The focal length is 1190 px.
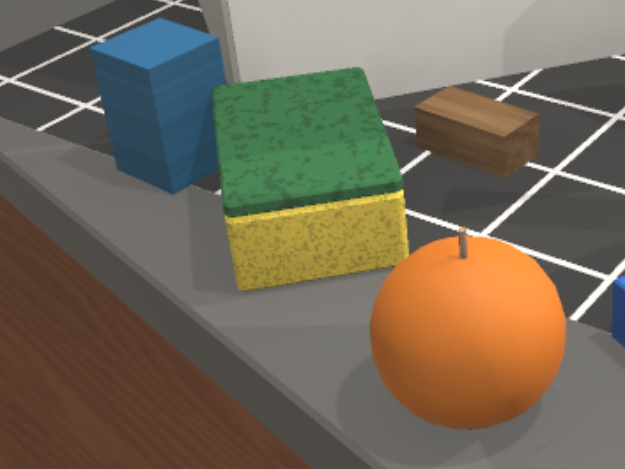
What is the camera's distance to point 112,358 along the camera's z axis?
4.838 feet

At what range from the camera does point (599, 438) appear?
369 mm

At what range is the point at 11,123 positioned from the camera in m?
0.600

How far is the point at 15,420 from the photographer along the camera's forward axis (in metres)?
1.402

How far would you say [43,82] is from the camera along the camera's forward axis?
0.634 metres
